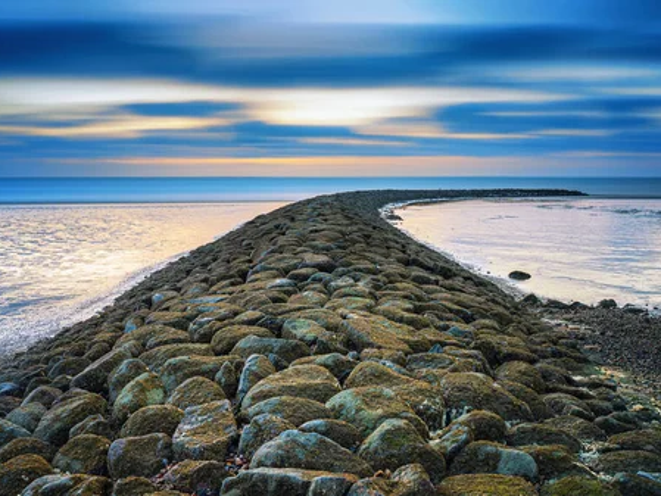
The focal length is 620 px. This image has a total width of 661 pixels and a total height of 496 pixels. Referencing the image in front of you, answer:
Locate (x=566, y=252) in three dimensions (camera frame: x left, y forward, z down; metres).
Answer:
(-6.53, 17.32, 0.12)

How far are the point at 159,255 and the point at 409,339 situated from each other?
1389cm

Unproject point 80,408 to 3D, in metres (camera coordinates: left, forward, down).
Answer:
(1.71, 4.24, 1.10)

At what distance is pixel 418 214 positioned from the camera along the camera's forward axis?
117ft

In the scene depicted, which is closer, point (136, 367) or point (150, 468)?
point (150, 468)

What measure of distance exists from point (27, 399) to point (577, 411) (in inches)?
163

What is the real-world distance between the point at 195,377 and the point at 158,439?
796mm

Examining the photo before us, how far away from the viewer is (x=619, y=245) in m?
18.9

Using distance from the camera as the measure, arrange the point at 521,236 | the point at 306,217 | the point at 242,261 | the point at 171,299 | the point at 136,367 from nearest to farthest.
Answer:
the point at 136,367, the point at 171,299, the point at 242,261, the point at 306,217, the point at 521,236

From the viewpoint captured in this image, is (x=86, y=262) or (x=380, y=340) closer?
(x=380, y=340)

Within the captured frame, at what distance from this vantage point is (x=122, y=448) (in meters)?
3.58

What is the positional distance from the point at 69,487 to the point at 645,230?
24884 millimetres

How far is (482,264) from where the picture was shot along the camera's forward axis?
15407 mm

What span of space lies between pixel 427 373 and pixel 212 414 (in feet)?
5.22

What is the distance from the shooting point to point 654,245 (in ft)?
61.9

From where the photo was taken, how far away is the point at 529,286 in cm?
1234

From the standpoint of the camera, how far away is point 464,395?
13.8ft

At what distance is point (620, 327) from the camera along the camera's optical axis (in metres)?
8.65

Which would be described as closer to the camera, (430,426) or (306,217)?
(430,426)

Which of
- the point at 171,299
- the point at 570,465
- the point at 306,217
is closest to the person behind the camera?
the point at 570,465

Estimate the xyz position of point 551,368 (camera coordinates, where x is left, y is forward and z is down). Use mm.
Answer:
(-1949, 5509, 1066)

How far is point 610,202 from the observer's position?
50.4m

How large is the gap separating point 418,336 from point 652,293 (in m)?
7.93
